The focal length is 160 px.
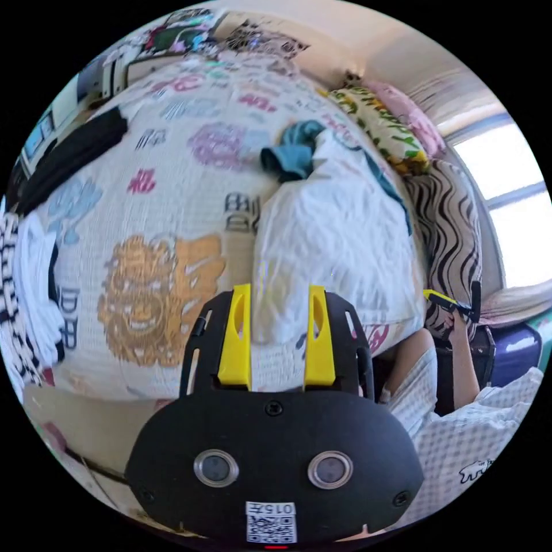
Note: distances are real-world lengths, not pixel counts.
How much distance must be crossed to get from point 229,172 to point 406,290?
55.6cm

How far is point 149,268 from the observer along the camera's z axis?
0.16 metres

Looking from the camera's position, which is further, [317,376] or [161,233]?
[161,233]

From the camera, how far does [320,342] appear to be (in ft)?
0.25

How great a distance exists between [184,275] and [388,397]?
0.55 metres

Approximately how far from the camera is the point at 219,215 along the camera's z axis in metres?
0.21

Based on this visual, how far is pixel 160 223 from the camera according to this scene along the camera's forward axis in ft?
0.57

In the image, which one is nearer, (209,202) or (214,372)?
(214,372)

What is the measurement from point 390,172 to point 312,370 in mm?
1034

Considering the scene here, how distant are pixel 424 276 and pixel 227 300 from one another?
2.726 ft

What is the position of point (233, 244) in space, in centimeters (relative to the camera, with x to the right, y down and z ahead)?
(-6.2, -5.2, 21.2)

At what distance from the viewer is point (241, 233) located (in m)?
0.22

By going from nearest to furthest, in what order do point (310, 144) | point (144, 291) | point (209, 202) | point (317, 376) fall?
point (317, 376) < point (144, 291) < point (209, 202) < point (310, 144)

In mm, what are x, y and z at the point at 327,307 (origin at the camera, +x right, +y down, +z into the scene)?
(30, 15, 96)

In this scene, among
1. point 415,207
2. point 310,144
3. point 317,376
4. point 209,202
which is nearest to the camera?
point 317,376

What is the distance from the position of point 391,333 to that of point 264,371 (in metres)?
0.35

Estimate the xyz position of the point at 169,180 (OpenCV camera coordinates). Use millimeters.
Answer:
(-164, -151, 179)

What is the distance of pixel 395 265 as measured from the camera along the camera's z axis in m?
0.39

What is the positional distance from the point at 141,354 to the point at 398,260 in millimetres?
612

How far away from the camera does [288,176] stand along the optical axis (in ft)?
0.87

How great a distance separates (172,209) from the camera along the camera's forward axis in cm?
18.1

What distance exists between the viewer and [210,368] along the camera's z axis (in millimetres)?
63
